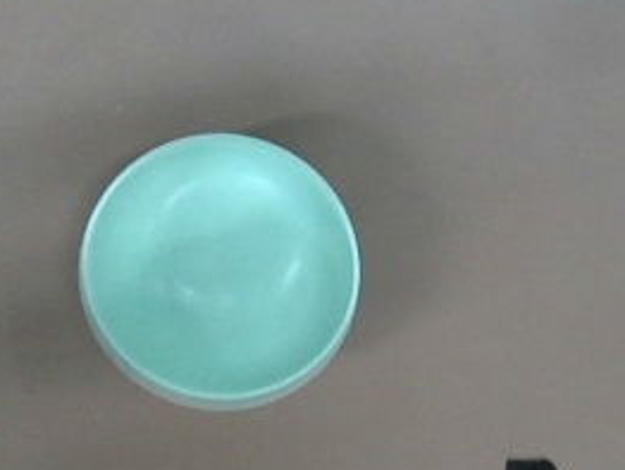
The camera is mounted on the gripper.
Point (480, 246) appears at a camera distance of 49.7 cm.
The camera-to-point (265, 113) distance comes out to 48.0 cm.
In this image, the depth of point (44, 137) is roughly 48.1 cm.
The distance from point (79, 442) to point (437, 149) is 25.7 cm.
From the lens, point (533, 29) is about 46.7 cm away.
